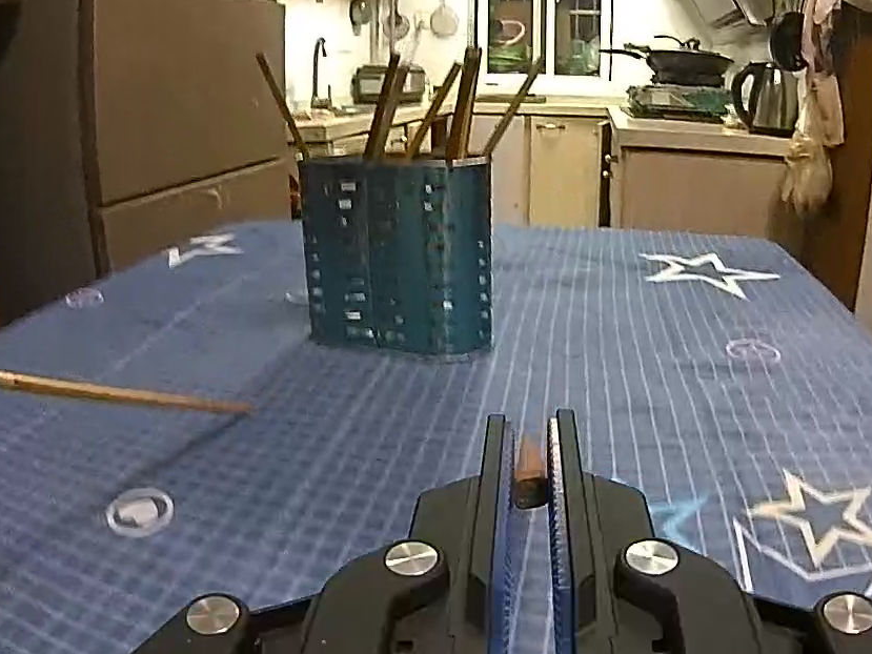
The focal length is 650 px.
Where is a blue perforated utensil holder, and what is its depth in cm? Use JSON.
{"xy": [397, 234], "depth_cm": 43.8}
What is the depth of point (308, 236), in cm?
46.2
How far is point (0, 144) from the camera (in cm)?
84.6
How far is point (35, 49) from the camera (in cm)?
79.1
